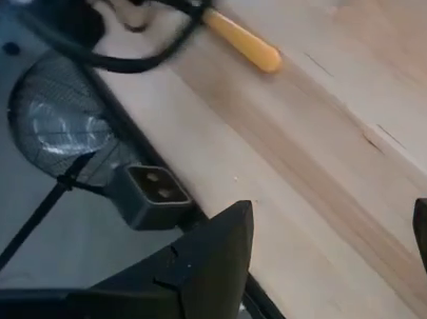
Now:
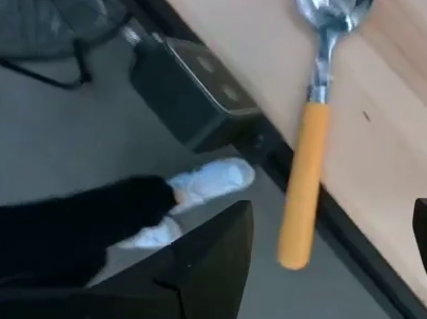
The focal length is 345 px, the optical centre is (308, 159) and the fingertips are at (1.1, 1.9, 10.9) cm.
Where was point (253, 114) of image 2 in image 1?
[181, 205]
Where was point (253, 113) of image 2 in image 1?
[181, 205]
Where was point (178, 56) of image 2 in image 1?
[129, 173]
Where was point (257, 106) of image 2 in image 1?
[188, 201]
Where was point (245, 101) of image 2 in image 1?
[175, 197]
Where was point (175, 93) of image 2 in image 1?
[125, 195]
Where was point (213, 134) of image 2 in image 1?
[145, 218]
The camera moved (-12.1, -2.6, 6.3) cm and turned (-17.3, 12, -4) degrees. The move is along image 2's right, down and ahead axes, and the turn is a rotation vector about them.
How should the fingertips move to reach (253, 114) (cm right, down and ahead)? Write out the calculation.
Same point in image 1: (181, 205)
Lens distortion: small
Without the rotation = (181, 205) rotated by (17.3, -12, 4) degrees = (89, 86)
Shift in x = 89 − 253 = -164 px
Pixels from centre = 89 − 308 = -219 px
Depth = (focal length × move right − pixels from centre × move ahead) ÷ shift = (345 × (-12.1) − (-219) × 6.3) ÷ (-164) = (-4174.5 − (-1379.7)) ÷ (-164) = -2794.8 ÷ (-164) = 17.0 cm
Right of the camera = (x − centre x) × depth ÷ focal length = (253 − 308) × 17.0 ÷ 345 = -2.7 cm
Down from the camera = (y − centre y) × depth ÷ focal length = (114 − 159) × 17.0 ÷ 345 = -2.2 cm
Offset = (right, down, depth) − fingertips = (-2.7, -2.2, 17.0) − (1.1, 1.9, 10.9) = (-3.8, -4.1, 6.1) cm
Between the fingers? no
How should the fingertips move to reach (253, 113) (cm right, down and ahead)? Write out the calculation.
Same point in image 1: (181, 205)
Lens distortion: small
Without the rotation = (181, 205) rotated by (17.3, -12, 4) degrees = (89, 86)
Shift in x = 89 − 253 = -164 px
Pixels from centre = 89 − 308 = -219 px
Depth = (focal length × move right − pixels from centre × move ahead) ÷ shift = (345 × (-12.1) − (-219) × 6.3) ÷ (-164) = (-4174.5 − (-1379.7)) ÷ (-164) = -2794.8 ÷ (-164) = 17.0 cm
Right of the camera = (x − centre x) × depth ÷ focal length = (253 − 308) × 17.0 ÷ 345 = -2.7 cm
Down from the camera = (y − centre y) × depth ÷ focal length = (113 − 159) × 17.0 ÷ 345 = -2.3 cm
Offset = (right, down, depth) − fingertips = (-2.7, -2.3, 17.0) − (1.1, 1.9, 10.9) = (-3.8, -4.2, 6.1) cm
Between the fingers? no
